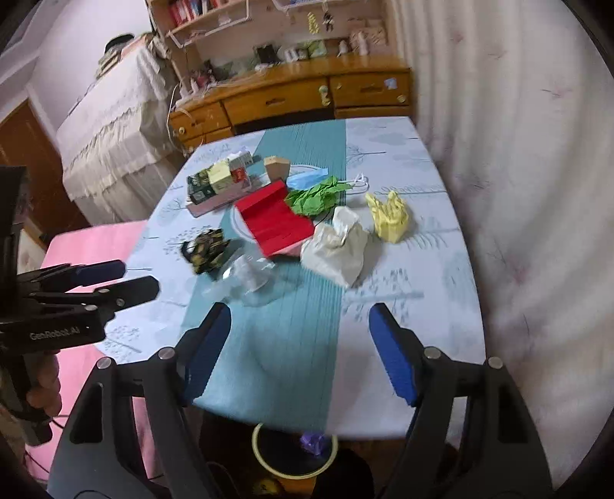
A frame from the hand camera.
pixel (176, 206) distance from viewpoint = 57.2 centimeters
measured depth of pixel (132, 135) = 114.0 centimeters
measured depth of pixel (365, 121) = 61.6 centimeters
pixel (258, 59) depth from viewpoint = 130.7 centimeters
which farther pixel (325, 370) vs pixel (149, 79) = pixel (149, 79)
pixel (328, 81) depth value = 97.3 centimeters
